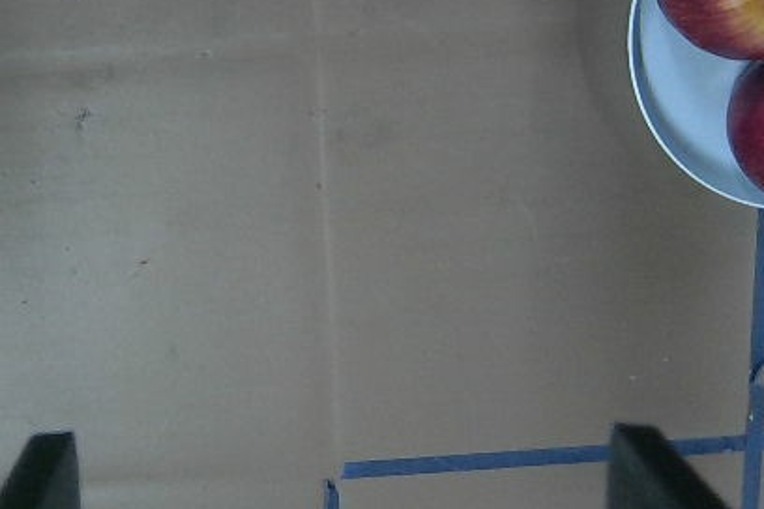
[request] alignment move for the plate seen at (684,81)?
[reply] Correction is 193 mm to the right and 60 mm up.
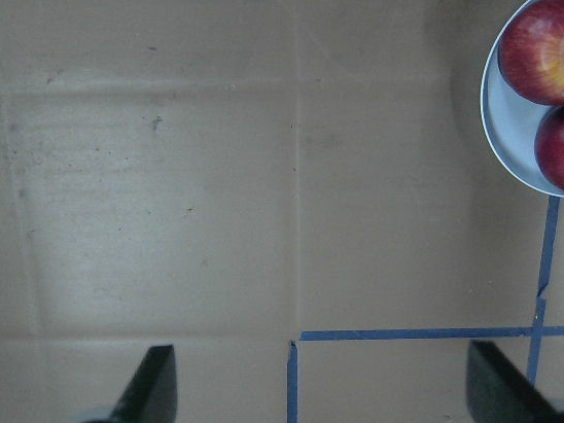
[request] alignment move for the plate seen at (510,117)?
[reply] Correction is 181 mm to the right and 90 mm up.
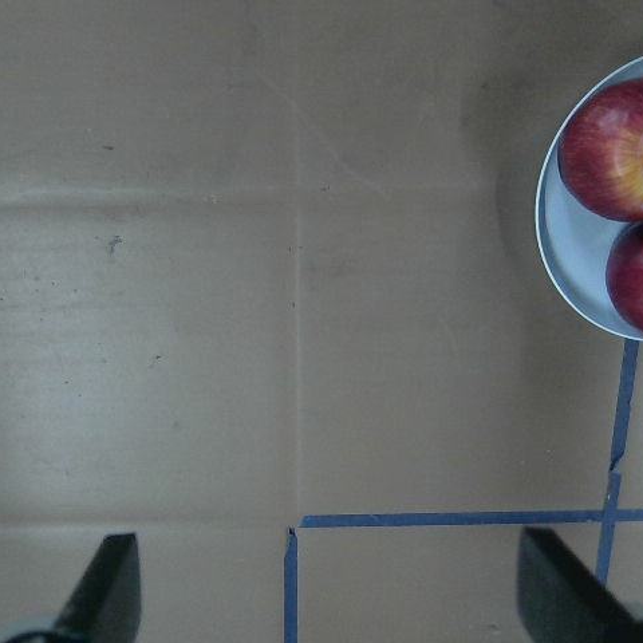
[request] alignment move for the plate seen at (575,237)?
[reply] Correction is 182 mm to the right and 90 mm up.
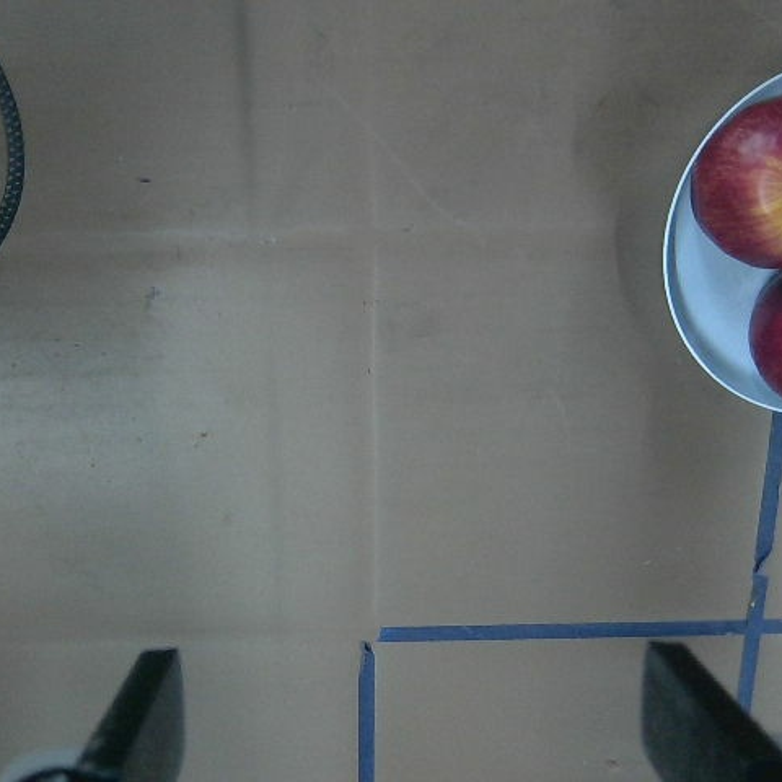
[request] alignment move for the plate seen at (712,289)?
[reply] Correction is 181 mm to the right and 90 mm up.
